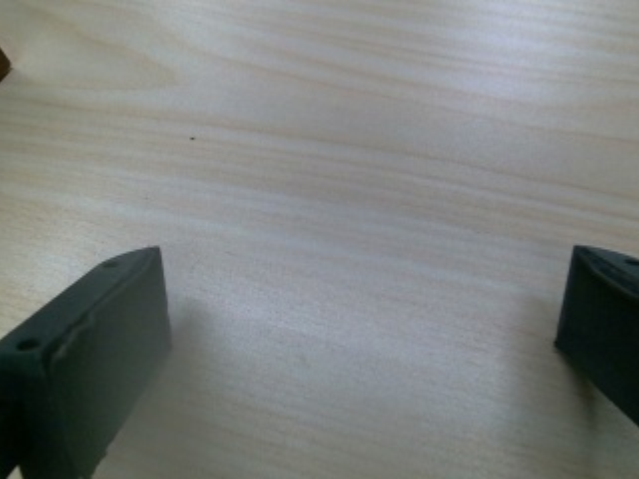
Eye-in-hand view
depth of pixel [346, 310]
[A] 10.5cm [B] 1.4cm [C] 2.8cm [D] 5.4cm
[A] 10.5cm
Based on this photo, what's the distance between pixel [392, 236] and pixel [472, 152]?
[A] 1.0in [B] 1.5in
[B] 1.5in
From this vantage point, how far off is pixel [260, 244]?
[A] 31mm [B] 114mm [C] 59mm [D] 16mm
[B] 114mm
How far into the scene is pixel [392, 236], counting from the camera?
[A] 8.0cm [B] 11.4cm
[B] 11.4cm
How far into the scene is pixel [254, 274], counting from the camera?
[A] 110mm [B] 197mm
[A] 110mm
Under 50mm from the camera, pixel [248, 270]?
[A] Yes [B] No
[B] No
